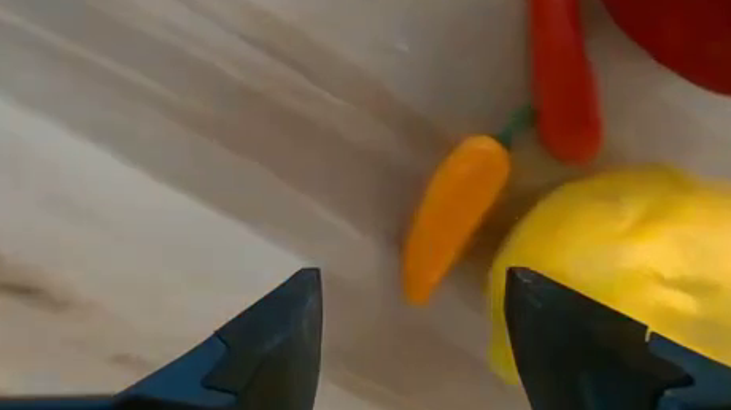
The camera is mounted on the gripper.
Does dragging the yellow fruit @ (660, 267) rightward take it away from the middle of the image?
yes

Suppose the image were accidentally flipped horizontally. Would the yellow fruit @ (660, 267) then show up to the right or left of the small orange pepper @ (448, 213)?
left

